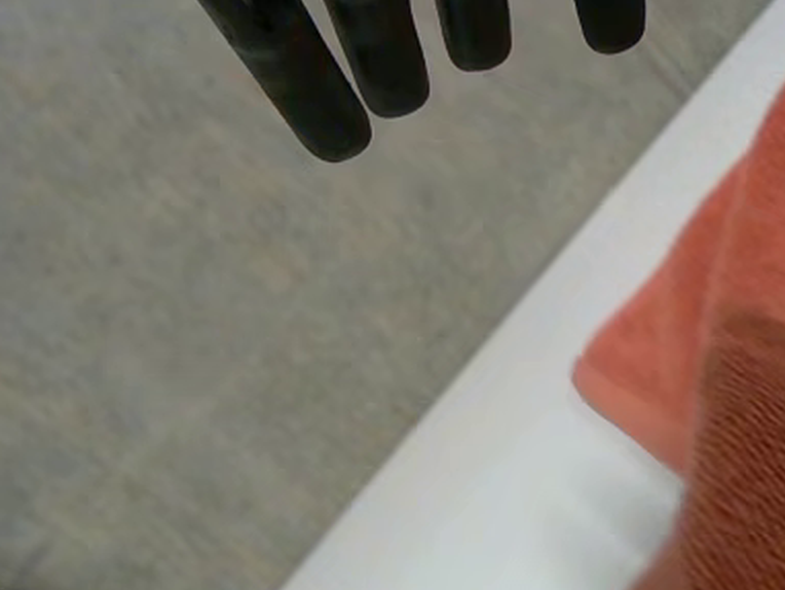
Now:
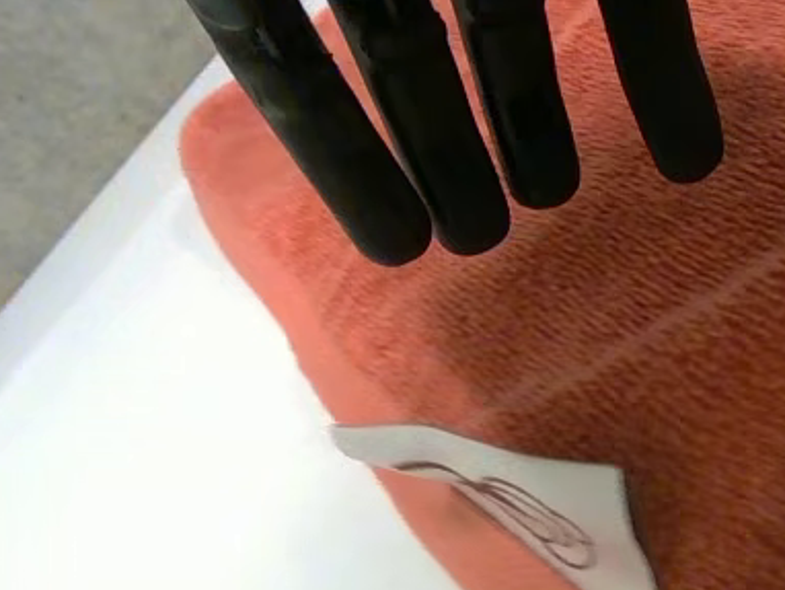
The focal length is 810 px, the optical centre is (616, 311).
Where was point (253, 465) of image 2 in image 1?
out of view
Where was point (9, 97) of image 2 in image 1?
[306, 399]
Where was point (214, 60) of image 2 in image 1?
[477, 355]
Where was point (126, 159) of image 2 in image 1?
[394, 449]
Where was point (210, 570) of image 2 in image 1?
out of view
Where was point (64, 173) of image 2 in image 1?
[341, 465]
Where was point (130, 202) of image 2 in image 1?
[408, 499]
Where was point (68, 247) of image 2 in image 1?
[343, 540]
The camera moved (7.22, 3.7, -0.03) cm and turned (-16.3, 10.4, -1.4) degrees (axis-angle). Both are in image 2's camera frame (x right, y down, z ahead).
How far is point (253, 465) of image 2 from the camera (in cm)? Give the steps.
Same point in image 1: out of view, so can't triangulate
Estimated depth ≈ 24.3 cm
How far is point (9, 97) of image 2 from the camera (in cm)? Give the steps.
Same point in image 1: (306, 399)
Lens distortion: too large to triangulate
Estimated depth ≈ 51.2 cm
